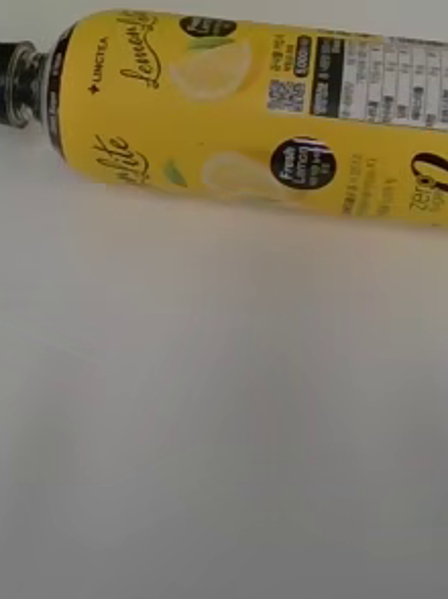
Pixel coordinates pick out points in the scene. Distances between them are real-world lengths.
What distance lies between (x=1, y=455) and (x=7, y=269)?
6.7 centimetres

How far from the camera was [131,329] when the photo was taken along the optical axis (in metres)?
0.286

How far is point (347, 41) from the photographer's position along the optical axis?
25.8 cm

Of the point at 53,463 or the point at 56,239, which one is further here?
the point at 56,239

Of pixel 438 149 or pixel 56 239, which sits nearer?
pixel 438 149

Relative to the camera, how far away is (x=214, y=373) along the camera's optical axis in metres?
0.280

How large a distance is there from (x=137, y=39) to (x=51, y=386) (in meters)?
0.121

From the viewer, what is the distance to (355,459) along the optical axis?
26.9 centimetres

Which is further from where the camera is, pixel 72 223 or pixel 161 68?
pixel 72 223

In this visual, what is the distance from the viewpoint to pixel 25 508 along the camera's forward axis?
10.34 inches

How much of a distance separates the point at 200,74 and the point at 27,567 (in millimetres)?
163

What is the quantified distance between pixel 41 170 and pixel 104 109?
6.6 centimetres

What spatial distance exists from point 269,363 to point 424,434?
0.182 ft

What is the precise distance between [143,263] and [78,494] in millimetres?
83

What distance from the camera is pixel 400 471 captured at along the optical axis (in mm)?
267

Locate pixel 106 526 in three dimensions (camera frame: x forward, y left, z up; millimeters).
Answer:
(261, 37, -70)

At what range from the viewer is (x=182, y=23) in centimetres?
26.3

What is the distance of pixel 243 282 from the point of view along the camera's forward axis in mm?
293

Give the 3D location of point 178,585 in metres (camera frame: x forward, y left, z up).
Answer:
(0.254, 0.014, -0.085)

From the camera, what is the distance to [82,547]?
258mm

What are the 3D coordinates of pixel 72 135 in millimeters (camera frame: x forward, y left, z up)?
(265, 52, 56)
